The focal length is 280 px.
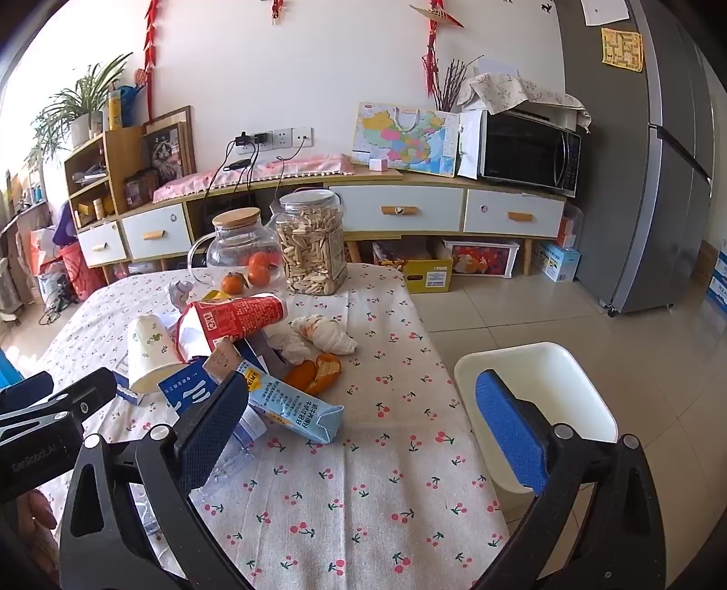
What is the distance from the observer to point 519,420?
0.07m

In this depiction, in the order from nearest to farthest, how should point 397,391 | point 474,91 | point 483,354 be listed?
point 397,391 → point 483,354 → point 474,91

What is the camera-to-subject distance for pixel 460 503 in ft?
0.57

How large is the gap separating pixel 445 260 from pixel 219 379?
900 millimetres

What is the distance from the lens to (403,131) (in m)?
0.98

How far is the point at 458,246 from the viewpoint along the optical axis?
1.07 meters

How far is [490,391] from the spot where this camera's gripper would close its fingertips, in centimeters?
5.8

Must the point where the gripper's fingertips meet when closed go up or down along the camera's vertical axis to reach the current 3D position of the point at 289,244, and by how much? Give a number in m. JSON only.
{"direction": "up", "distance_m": 0.114}

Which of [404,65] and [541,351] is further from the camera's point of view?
[404,65]

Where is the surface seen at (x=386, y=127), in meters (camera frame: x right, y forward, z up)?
(0.092, 0.985, 0.682)

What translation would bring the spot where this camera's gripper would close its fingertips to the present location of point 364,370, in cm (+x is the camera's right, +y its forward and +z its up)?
(0.0, 17.9, -4.7)

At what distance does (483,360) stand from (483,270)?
82.6 cm

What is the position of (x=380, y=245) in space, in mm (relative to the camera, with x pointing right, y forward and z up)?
(65, 1056, 194)

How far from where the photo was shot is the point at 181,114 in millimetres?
876

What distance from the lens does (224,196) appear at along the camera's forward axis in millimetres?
934

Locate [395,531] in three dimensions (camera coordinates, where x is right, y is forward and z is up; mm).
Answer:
(24, 157, -180)

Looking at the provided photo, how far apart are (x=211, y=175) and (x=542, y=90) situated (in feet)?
4.11

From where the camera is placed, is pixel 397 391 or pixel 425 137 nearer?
pixel 397 391

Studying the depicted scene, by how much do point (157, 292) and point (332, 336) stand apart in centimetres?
40.0

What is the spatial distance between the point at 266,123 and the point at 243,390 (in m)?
1.23

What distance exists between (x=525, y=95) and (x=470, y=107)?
25.8 centimetres

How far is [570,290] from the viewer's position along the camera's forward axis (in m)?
1.03

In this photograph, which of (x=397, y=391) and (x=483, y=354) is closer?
(x=397, y=391)

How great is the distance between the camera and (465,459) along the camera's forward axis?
212 mm

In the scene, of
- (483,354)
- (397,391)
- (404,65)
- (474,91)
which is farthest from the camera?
(404,65)

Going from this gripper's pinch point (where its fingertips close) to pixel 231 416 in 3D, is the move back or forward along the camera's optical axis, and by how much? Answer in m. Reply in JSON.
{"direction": "back", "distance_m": 0.040}

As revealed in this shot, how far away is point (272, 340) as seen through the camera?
0.933ft
